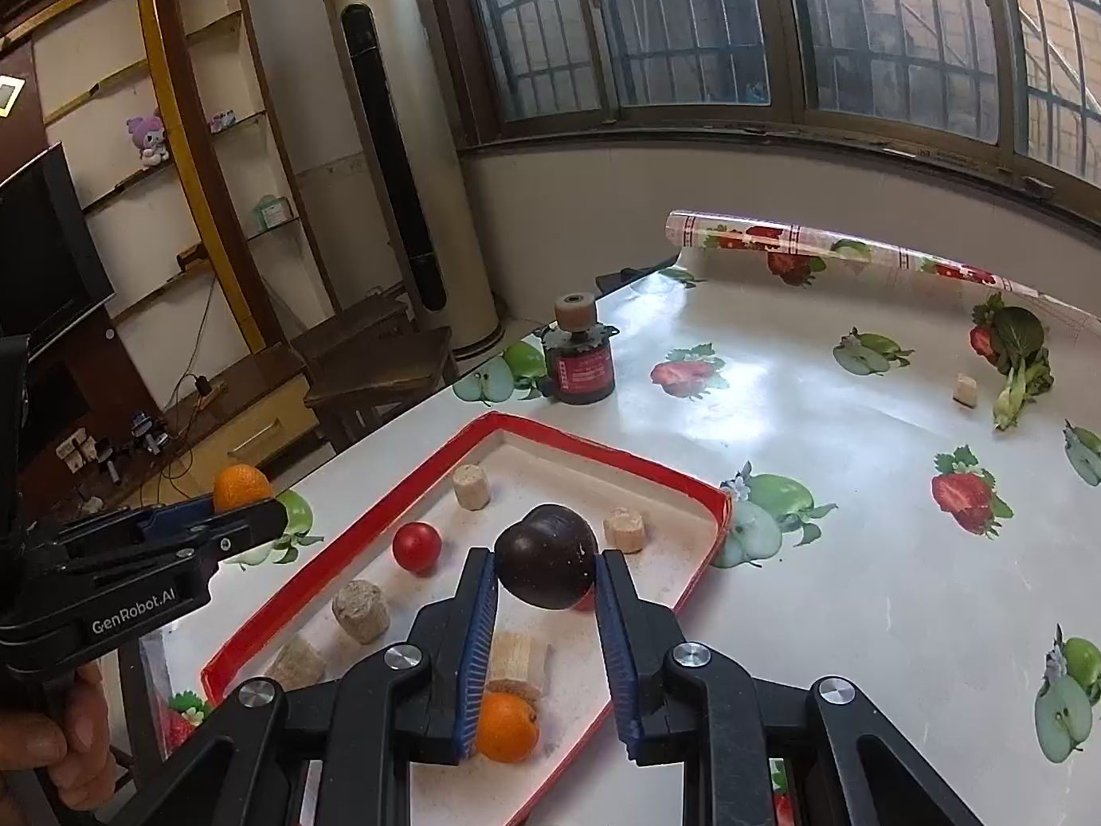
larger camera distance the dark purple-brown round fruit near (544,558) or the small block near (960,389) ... the small block
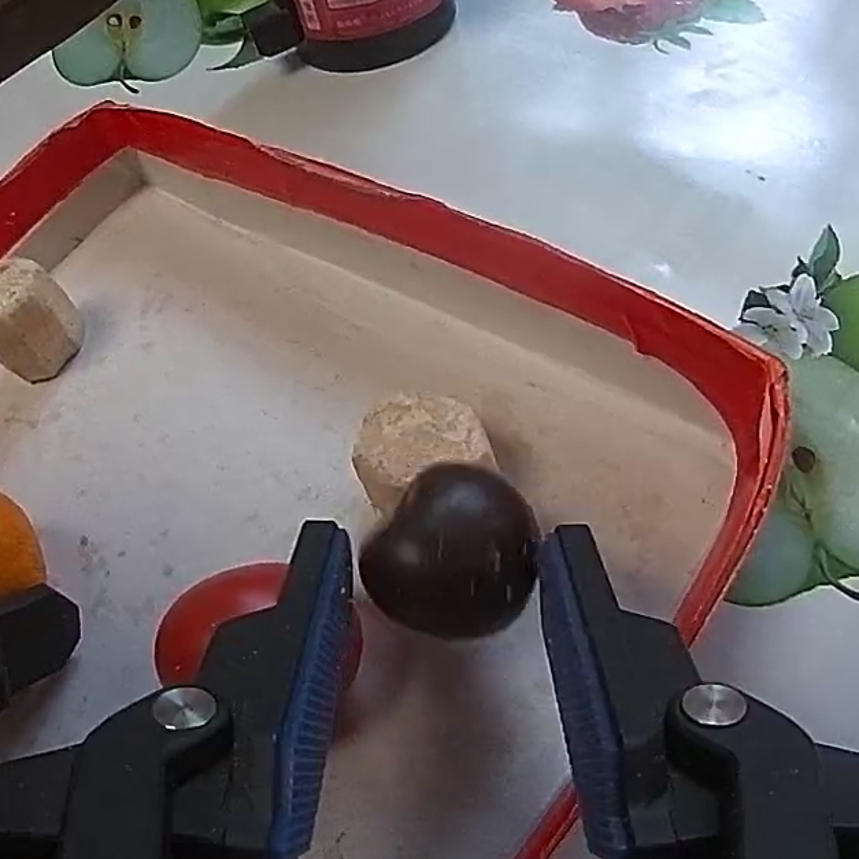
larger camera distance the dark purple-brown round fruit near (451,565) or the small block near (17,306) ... the small block
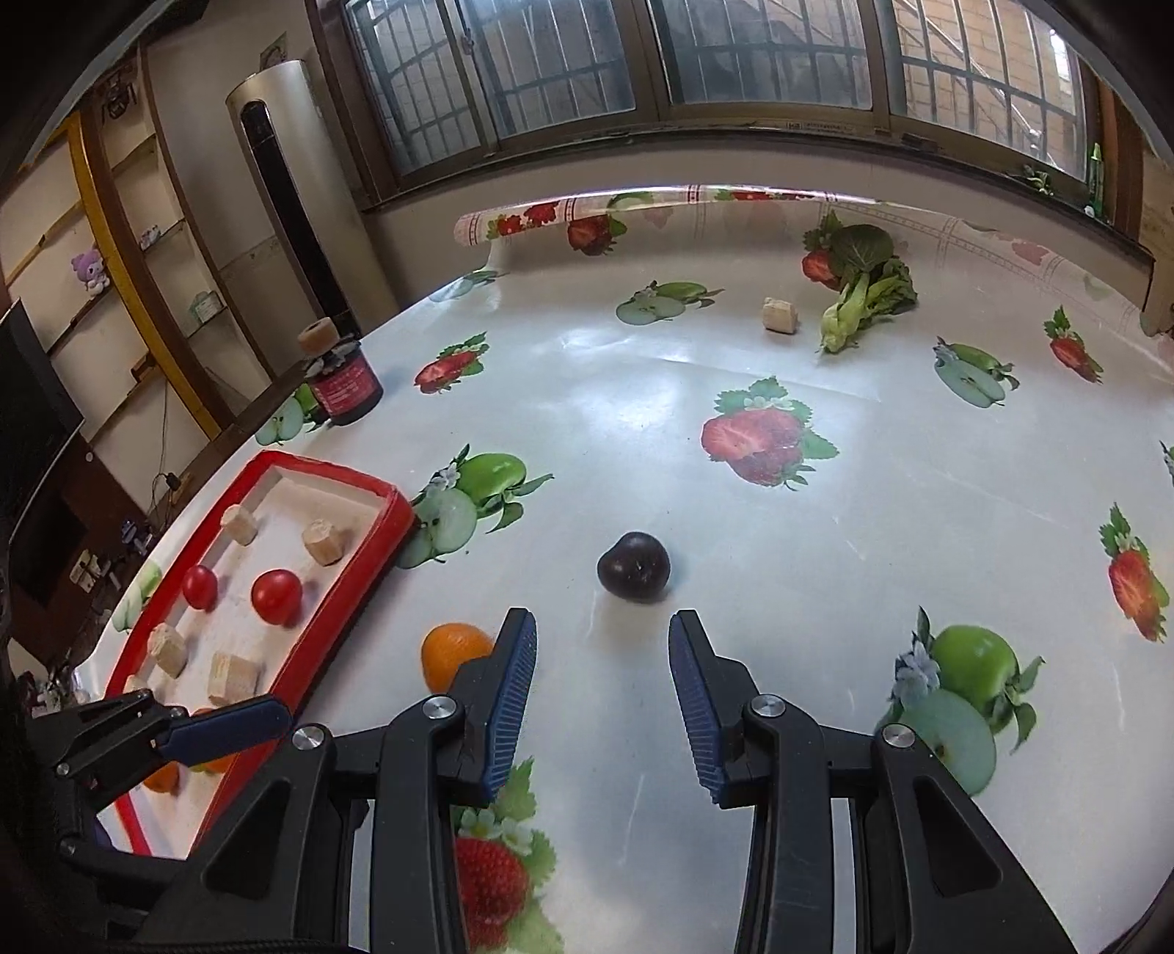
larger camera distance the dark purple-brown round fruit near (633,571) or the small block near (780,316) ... the small block
